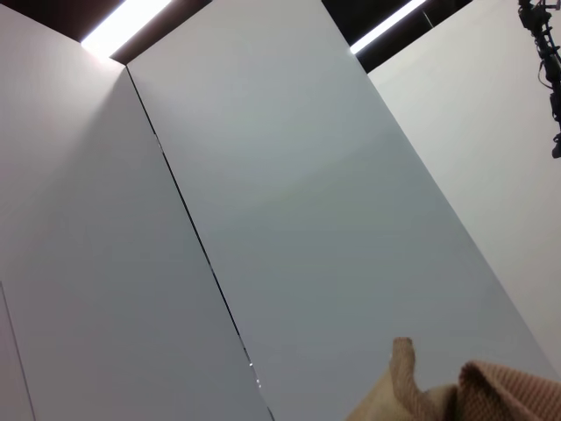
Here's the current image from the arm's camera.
depth from camera for the point at [410, 116]
(Unit: mm) Just the number.

2420

From the camera, how far is the point at [264, 120] in mm? Just the number.

1029

What distance is the point at [281, 171] from the camera at in mm? Just the number.

994

